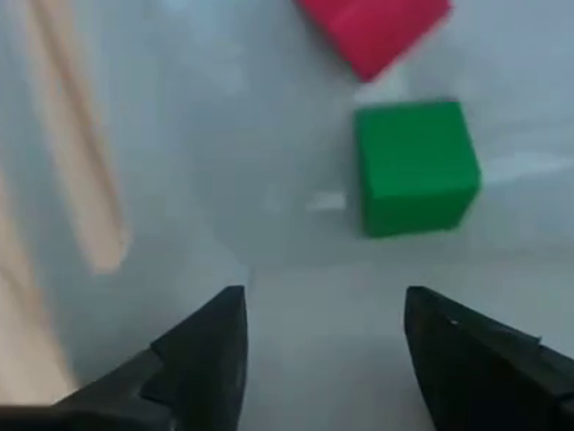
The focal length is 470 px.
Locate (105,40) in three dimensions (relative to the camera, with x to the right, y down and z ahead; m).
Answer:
(-0.053, -0.051, 0.139)

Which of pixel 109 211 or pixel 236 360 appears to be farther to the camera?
pixel 109 211

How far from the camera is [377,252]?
0.161 metres

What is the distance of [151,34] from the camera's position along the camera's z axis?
0.138 meters

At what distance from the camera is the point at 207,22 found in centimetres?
13.7

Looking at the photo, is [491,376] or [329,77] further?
[329,77]

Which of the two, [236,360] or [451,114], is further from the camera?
[451,114]

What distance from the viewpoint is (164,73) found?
0.466ft

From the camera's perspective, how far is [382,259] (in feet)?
0.531

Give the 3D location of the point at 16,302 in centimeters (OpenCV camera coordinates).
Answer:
(-9.8, 3.1, 16.8)

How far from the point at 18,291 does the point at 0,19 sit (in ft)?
0.296

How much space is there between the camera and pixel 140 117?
0.146m

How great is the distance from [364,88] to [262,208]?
1.96 inches

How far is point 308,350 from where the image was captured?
0.131 metres

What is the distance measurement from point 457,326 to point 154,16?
116 millimetres

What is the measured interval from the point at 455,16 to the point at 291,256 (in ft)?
0.293

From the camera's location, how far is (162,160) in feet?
0.496
